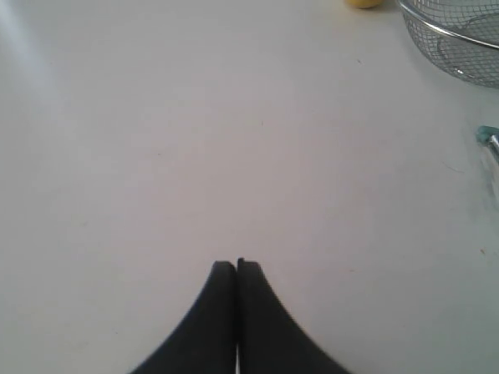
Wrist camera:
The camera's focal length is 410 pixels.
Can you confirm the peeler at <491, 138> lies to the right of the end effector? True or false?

True

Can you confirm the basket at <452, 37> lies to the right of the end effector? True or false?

True

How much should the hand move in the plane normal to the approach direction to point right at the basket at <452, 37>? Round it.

It's 15 centimetres to the right and 6 centimetres up.

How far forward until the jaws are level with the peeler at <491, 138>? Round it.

Estimated 19 centimetres.

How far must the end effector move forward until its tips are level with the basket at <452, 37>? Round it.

That'd be 20 centimetres.

